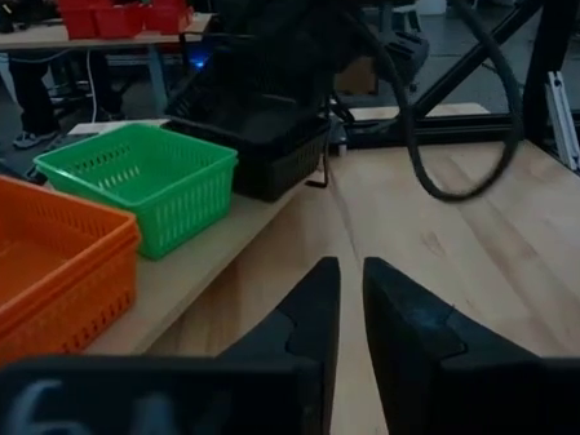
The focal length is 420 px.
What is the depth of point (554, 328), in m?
0.34
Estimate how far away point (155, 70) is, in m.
2.22
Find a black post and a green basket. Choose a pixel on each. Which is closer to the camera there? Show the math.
Black post: at (562, 3), depth: about 57.3 cm
Green basket: at (142, 169), depth: about 45.0 cm
Depths: 45.0 < 57.3
Closer: green basket
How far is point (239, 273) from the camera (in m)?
0.40
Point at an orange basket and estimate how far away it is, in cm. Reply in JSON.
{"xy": [20, 252], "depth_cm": 33.5}
